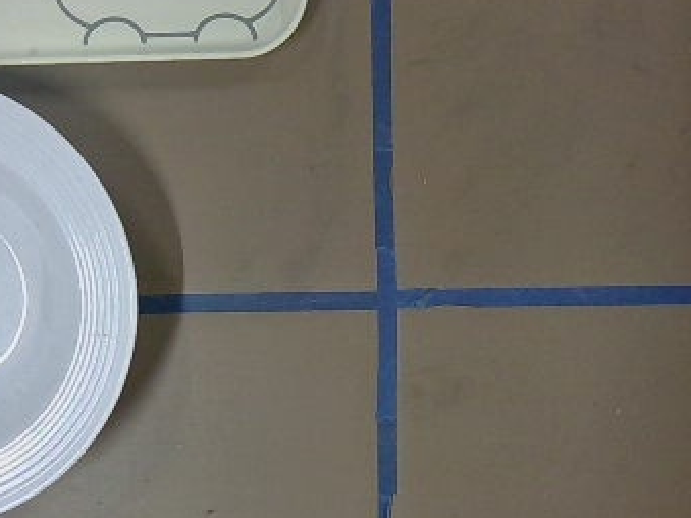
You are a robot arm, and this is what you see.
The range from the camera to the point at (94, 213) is 46 centimeters.
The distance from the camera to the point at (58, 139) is 45 centimeters.
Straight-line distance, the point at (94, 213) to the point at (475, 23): 21 centimeters.
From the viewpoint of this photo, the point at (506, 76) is 48 centimeters away.
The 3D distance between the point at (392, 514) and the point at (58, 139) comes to 25 centimeters.
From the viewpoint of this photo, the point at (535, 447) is 49 centimeters away.
